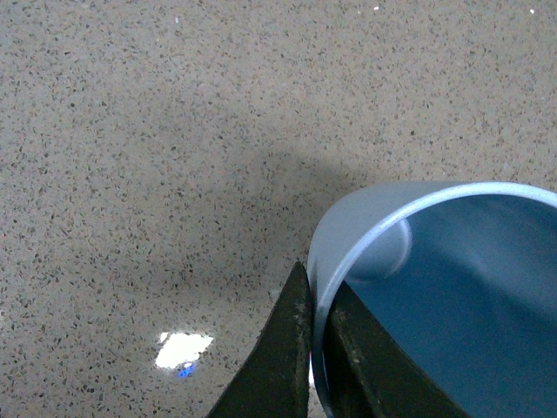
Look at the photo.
### Compared with the surface at column 57, row 269, is the surface at column 506, row 155 closer to the camera?
no

### Which is farther from the spot the photo was taken from, the surface at column 442, row 44 or the surface at column 42, row 177?
the surface at column 442, row 44

### Camera distance of the surface at column 376, row 337 (centimeters)?
7.1 cm

### How far is it from the surface at column 43, row 227 over to the surface at column 376, row 337 (centimeters)?
20.0 cm

### Which object has the greater depth, the surface at column 541, row 67 or the surface at column 43, row 227?
the surface at column 541, row 67

